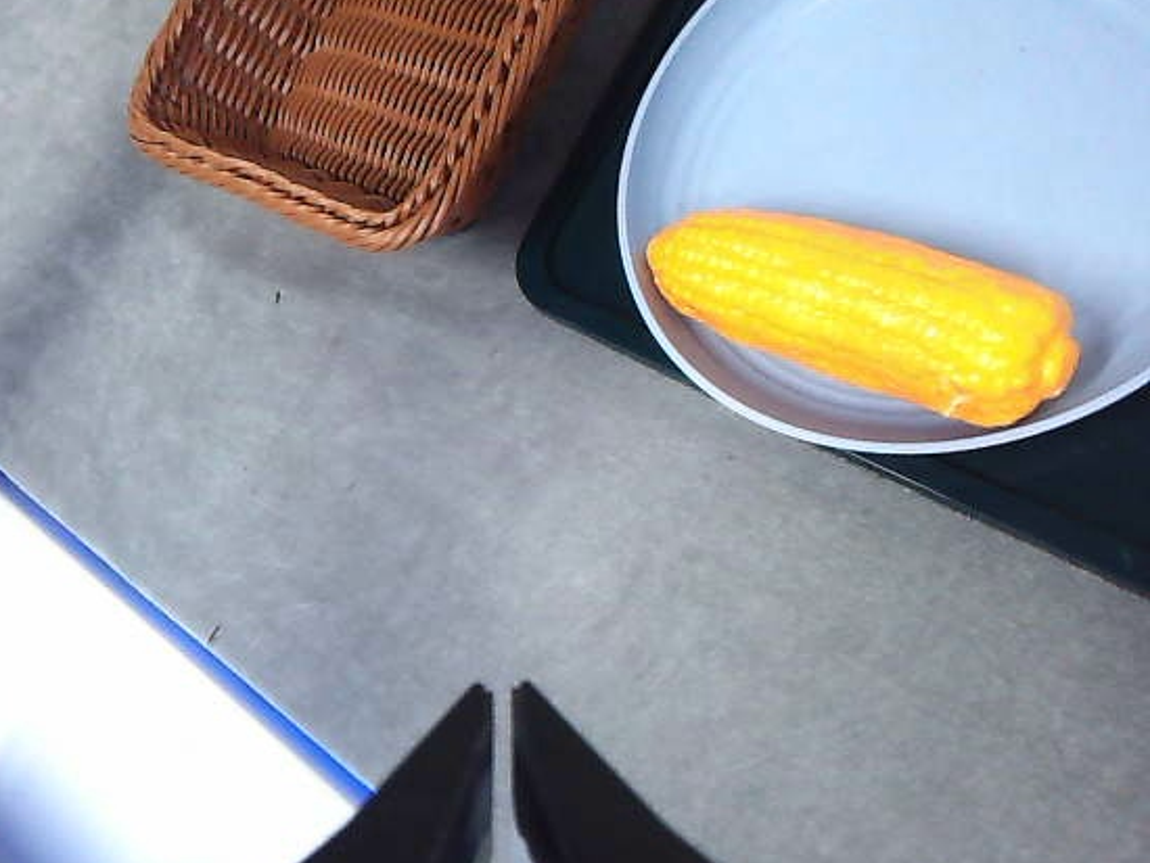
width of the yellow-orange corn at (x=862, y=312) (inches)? My estimate is 1.8in.
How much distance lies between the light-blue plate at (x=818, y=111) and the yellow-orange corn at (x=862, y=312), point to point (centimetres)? Estimated: 10.5cm.
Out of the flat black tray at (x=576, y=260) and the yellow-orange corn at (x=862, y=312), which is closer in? The yellow-orange corn is the nearer one.
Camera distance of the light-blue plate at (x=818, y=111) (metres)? Looks like 0.340m.
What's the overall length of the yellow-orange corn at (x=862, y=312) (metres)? That's around 0.135m.
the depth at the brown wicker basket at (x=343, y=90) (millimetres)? Maybe 432mm.
